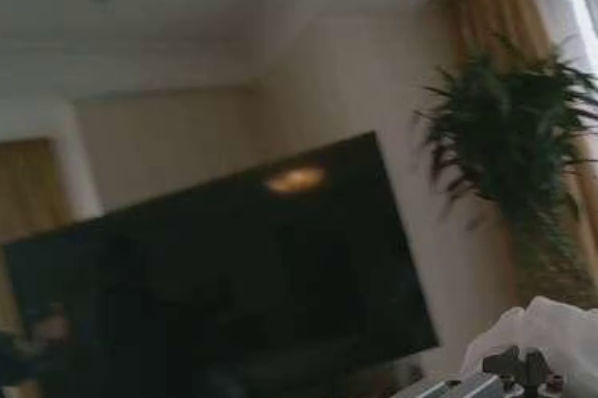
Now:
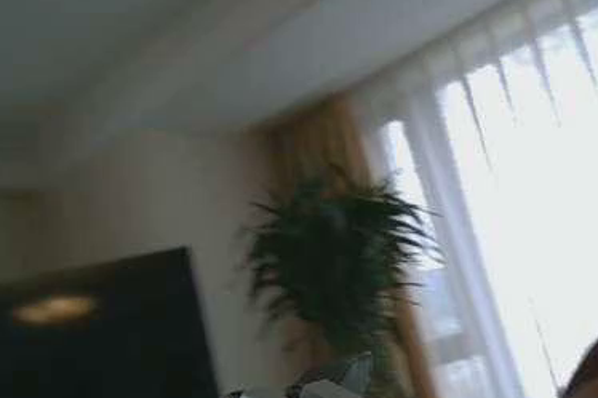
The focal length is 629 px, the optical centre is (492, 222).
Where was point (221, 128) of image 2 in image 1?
[397, 5]
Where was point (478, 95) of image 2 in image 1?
out of view
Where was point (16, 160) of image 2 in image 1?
[235, 56]
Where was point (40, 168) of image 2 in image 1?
[253, 62]
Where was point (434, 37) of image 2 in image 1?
out of view
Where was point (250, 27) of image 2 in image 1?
out of view
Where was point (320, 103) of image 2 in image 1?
out of view
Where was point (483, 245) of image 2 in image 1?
out of view
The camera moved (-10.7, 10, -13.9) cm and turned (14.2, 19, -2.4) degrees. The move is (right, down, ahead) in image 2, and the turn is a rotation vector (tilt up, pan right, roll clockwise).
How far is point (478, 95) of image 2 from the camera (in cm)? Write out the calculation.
Match in image 1: out of view, so can't triangulate
Depth by eye ≈ 282.0 cm
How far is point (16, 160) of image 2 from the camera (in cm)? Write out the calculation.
Match in image 1: (235, 56)
Lens distortion: too large to triangulate
Depth by eye ≈ 291.4 cm
